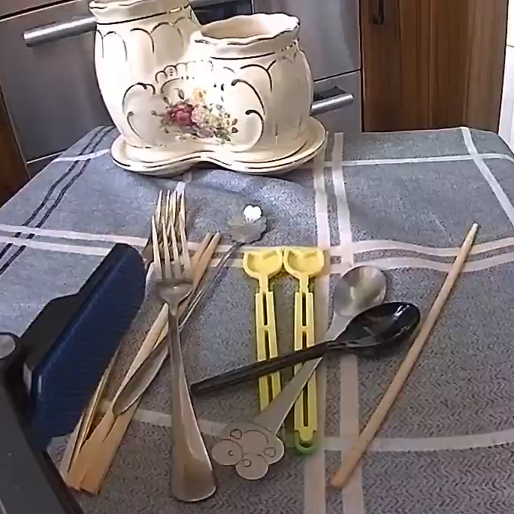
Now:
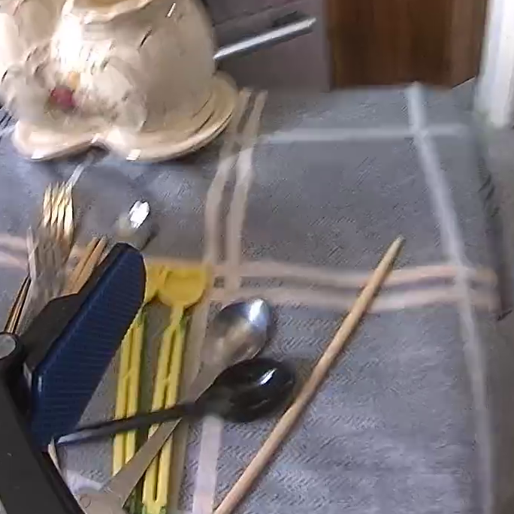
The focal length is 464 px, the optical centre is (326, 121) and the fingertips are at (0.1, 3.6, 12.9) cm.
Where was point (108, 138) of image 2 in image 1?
[217, 154]
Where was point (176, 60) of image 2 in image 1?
[290, 90]
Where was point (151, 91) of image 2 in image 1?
[270, 112]
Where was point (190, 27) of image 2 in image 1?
[300, 65]
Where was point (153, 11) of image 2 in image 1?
[278, 44]
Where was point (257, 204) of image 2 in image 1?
[357, 204]
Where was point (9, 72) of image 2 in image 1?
[135, 86]
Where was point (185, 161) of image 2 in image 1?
[286, 176]
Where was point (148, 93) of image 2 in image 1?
[267, 113]
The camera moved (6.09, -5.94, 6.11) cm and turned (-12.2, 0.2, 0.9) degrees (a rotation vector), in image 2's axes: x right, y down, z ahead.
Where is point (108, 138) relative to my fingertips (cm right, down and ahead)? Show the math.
In image 1: (217, 154)
Lens distortion: too large to triangulate
Depth by eye: about 29.1 cm
Right of the camera: about -14.8 cm
Down from the camera: about 1.2 cm
From the fingertips = (right, down, depth) - fingertips = (-14.8, 1.2, 29.1) - (0.1, 3.6, 12.9) = (-14.9, -2.4, 16.2) cm
Between the fingers? no
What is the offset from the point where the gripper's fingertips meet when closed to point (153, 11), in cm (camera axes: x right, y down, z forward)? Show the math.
In image 1: (278, 44)
Lens distortion: too large to triangulate
Depth by eye: about 24.1 cm
Right of the camera: about -9.6 cm
Down from the camera: about -6.1 cm
From the fingertips = (right, down, depth) - fingertips = (-9.6, -6.1, 24.1) - (0.1, 3.6, 12.9) = (-9.7, -9.7, 11.2) cm
Between the fingers? no
